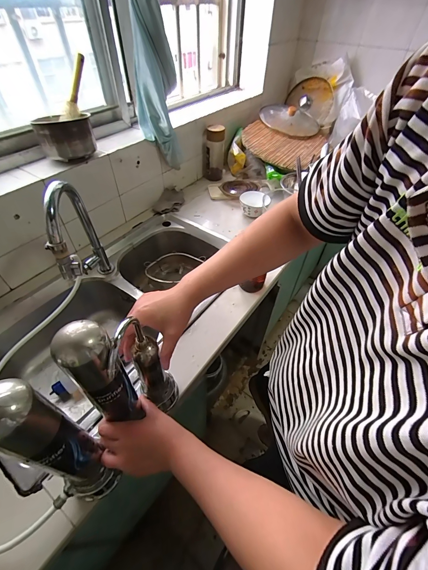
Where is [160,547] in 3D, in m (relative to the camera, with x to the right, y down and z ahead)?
(-0.189, 0.933, 0.942)

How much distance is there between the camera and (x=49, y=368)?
0.759 meters

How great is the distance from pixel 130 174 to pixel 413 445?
36.72 inches

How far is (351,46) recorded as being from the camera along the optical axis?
120.0 cm

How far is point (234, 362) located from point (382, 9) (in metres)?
1.531

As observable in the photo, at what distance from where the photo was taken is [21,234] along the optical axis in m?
0.680

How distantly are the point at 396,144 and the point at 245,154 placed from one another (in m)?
1.036

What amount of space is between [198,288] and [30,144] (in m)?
0.692

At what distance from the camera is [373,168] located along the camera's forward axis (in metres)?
0.247

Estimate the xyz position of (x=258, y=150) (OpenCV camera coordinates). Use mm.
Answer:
(183, -548, 1083)

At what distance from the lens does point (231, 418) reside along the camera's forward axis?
122.8 cm

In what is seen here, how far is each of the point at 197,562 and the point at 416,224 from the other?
126.4 centimetres

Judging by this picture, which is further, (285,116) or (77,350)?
(285,116)

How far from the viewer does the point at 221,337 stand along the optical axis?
0.641m

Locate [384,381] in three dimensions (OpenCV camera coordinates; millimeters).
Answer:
(134, 76, 209)

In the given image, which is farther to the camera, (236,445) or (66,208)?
(236,445)

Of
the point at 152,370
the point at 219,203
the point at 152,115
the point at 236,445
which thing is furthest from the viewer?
the point at 236,445

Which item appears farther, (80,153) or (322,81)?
(322,81)

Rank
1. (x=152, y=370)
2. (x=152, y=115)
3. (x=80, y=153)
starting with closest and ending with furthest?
(x=152, y=370), (x=80, y=153), (x=152, y=115)

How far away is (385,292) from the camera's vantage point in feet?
0.749

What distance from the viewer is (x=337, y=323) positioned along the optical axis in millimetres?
286

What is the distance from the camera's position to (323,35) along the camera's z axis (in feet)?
4.075

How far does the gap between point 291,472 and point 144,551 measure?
936 mm
